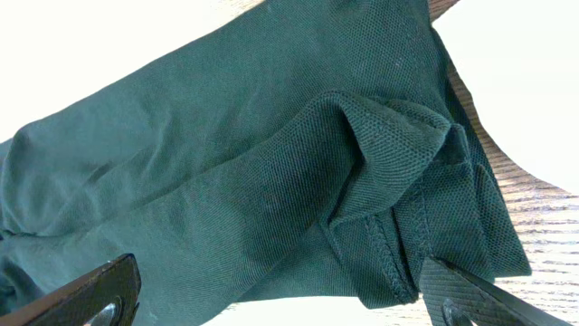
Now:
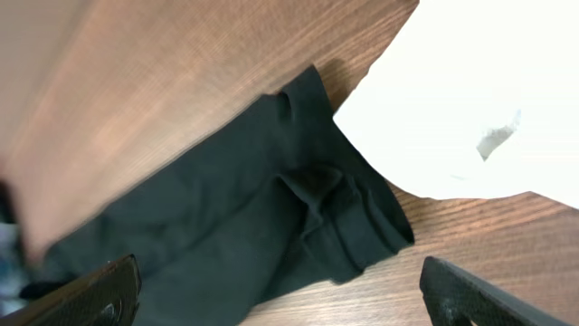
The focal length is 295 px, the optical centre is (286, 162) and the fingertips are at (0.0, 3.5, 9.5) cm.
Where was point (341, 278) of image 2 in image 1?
[376, 300]
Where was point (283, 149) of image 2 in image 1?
[327, 67]
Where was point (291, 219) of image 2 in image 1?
[319, 191]
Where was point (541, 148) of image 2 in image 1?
out of view
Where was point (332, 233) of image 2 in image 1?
[388, 228]
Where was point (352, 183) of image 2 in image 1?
[464, 143]
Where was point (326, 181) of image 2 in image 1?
[426, 131]
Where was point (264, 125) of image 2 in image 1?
[301, 21]
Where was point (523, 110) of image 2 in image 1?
out of view
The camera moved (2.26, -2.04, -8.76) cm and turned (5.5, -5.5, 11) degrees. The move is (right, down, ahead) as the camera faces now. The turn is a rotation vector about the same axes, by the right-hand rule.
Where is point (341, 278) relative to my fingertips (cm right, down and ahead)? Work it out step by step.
Match in image 1: (376, 300)
Lens distortion: small
Without the rotation = (376, 300) rotated by (-5.5, 5.5, -11) degrees = (444, 318)
Shift in x = 444 - 341 = 103 px
Pixels from centre = 444 - 286 = 158 px
Depth = (focal length * move right - pixels from centre * move ahead) / shift = (295 * 2.26 - 158 * (-8.76)) / 103 = (666.7 - (-1384.08)) / 103 = 2050.78 / 103 = 19.9 cm
Right of the camera = (x - centre x) * depth / focal length = (341 - 286) * 19.9 / 295 = 3.7 cm
Down from the camera = (y - centre y) * depth / focal length = (278 - 162) * 19.9 / 295 = 7.8 cm
From the fingertips = (right, down, depth) - fingertips = (3.7, 7.8, 19.9) - (0.0, 3.5, 9.5) = (3.7, 4.3, 10.4) cm
Between the fingers? no
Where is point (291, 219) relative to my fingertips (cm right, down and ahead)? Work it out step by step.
Match in image 1: (319, 191)
Lens distortion: small
Without the rotation = (319, 191) rotated by (-5.5, 5.5, -11) degrees = (356, 211)
Shift in x = 356 - 291 = 65 px
Pixels from centre = 356 - 286 = 70 px
Depth = (focal length * move right - pixels from centre * move ahead) / shift = (295 * 2.26 - 70 * (-8.76)) / 65 = (666.7 - (-613.2)) / 65 = 1279.9 / 65 = 19.7 cm
Right of the camera = (x - centre x) * depth / focal length = (291 - 286) * 19.7 / 295 = 0.3 cm
Down from the camera = (y - centre y) * depth / focal length = (219 - 162) * 19.7 / 295 = 3.8 cm
From the fingertips = (right, down, depth) - fingertips = (0.3, 3.8, 19.7) - (0.0, 3.5, 9.5) = (0.3, 0.3, 10.2) cm
Between the fingers? no
